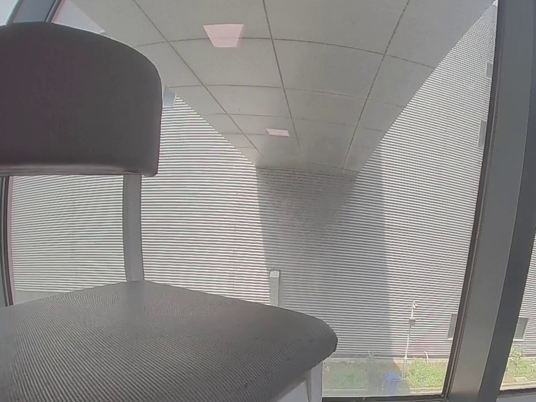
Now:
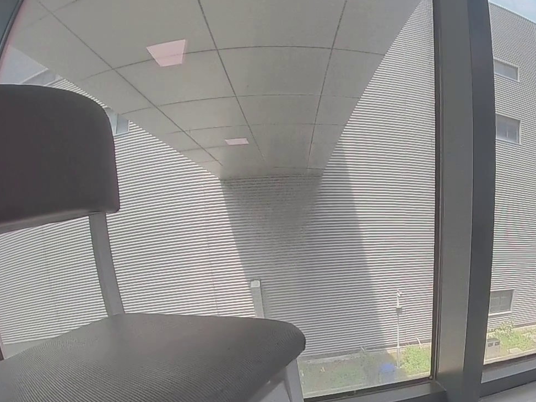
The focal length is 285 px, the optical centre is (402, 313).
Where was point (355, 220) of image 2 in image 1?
[382, 227]
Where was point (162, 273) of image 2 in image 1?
[183, 250]
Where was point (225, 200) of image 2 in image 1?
[257, 187]
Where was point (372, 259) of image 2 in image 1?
[393, 267]
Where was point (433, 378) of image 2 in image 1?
[444, 397]
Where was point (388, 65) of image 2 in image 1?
[439, 77]
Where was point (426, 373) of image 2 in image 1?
[435, 389]
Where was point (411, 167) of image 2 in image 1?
[446, 182]
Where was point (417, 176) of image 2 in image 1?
[450, 192]
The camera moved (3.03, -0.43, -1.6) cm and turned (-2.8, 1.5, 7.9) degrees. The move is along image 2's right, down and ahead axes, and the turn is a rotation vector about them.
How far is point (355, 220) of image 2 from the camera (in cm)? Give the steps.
Match in image 1: (382, 227)
Lens distortion: small
Corrected for the turn = (382, 227) rotated by (2.8, -1.5, -7.9) degrees = (361, 216)
Shift in x = 361 - 355 = 6 px, too small to triangulate
Depth by eye: about 69.3 cm
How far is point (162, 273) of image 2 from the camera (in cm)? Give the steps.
Match in image 1: (183, 250)
Lens distortion: too large to triangulate
Depth by eye: about 55.7 cm
